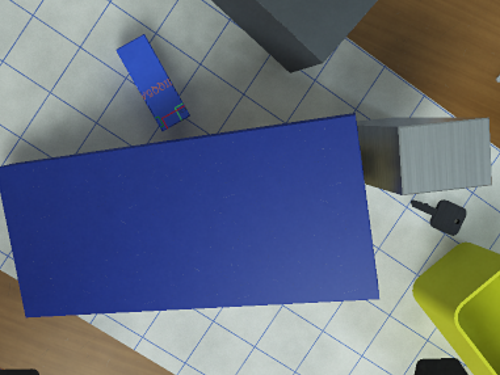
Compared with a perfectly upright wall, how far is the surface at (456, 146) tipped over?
~90°.
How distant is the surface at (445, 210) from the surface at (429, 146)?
~14.2 cm.
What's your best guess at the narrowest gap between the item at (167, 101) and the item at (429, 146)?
~10.1 cm.
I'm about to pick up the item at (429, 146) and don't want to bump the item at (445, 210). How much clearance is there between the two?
~2.7 cm.
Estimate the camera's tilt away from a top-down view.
~13°.
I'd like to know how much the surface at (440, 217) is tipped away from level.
~2°.
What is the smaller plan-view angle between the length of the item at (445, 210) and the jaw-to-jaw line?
~24°.
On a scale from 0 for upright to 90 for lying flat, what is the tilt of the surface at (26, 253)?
~68°.
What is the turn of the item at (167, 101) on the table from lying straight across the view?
~61°.
